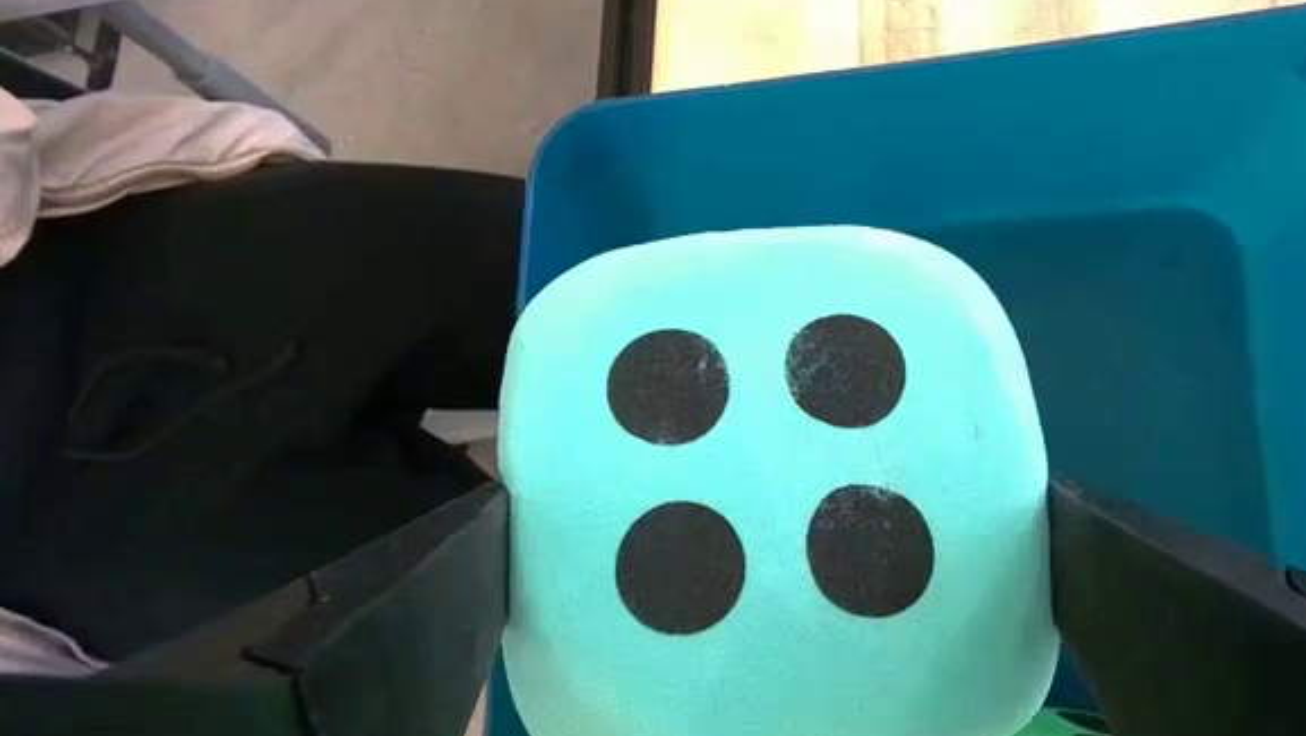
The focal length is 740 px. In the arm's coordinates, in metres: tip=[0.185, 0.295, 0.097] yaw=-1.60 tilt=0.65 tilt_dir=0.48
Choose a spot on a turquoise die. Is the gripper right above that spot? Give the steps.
Turquoise die: at (777, 524)
Where the gripper would land: (790, 519)
Gap right in the image ≈ 0.001 m
Gap up in the image ≈ -0.001 m
Image right, in the arm's axes = (cos(yaw), sin(yaw)) = (cos(-1.60), sin(-1.60)) = (-0.029, -1.000)
Image up, in the arm's axes = (-sin(yaw), cos(yaw)) = (1.000, -0.029)
Move = gap right × image right + gap up × image up = 0.001 × (-0.029, -1.000) + (-0.001) × (1.000, -0.029) = (-0.001, -0.001) m
Goal = tip + move = (0.185, 0.295) + (-0.001, -0.001) = (0.184, 0.294) m
Length of the move = √((-0.001)² + (-0.001)²) = 0.001 m
Lined up (within 0.02 m)? 0.001 < 0.02, so yes
